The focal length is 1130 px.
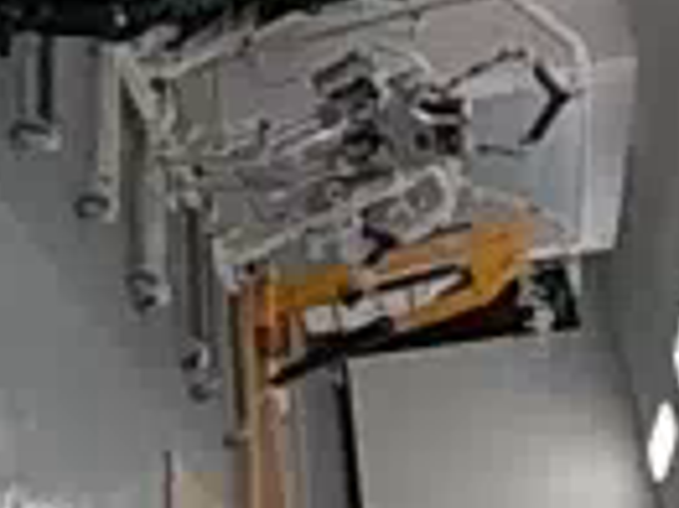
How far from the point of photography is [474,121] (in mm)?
4146

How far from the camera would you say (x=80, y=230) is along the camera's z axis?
3.438 metres

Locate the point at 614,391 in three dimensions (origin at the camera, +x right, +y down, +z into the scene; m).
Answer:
(1.920, 0.965, 8.343)

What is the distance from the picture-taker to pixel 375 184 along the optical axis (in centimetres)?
456.5

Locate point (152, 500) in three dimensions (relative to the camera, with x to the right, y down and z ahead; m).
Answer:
(-0.637, 0.826, 3.795)

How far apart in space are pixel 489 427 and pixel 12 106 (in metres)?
5.971

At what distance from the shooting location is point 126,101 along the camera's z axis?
423.2cm

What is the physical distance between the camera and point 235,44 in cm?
430.0

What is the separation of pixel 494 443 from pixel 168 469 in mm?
4685

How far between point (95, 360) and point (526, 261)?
3.085 m

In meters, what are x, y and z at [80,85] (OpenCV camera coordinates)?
(-0.851, -0.552, 3.588)

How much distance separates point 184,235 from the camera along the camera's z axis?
4680 mm

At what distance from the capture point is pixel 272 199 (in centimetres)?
465.1

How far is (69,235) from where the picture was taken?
3.352 meters

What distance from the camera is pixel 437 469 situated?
8386 mm
